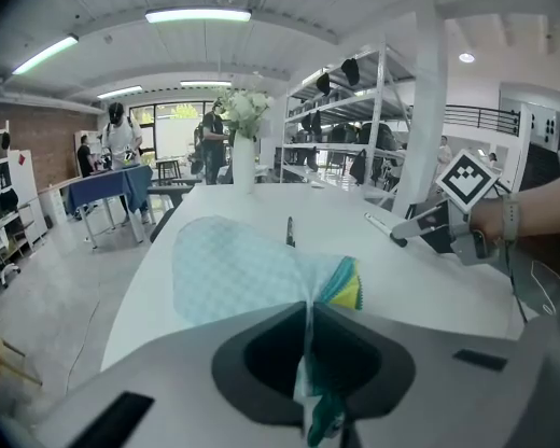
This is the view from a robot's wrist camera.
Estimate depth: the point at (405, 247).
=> Approximately 261 millimetres
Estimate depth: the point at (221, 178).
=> Approximately 2232 millimetres
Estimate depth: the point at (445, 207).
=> Approximately 169 millimetres
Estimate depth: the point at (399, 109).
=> Approximately 1015 millimetres
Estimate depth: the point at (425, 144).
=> Approximately 950 millimetres
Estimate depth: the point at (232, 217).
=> Approximately 365 millimetres
